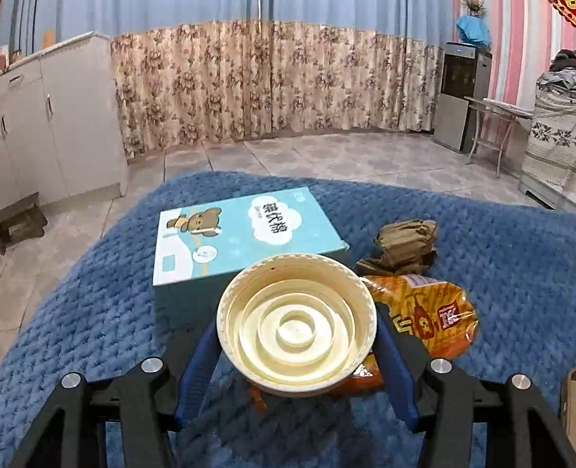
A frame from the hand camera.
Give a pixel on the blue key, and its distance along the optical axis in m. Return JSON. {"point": null, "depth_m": null}
Depth estimate for the spot at [492, 93], please. Report lengths in m. Return JSON. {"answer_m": 1.99}
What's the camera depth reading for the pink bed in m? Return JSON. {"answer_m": null}
At which pixel can you see a cream lid, and how far away, in m? Return JSON. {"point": [296, 330], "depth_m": 0.11}
For this image, is the spot at [200, 62] less than 3 m away from the camera? Return JSON. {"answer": true}
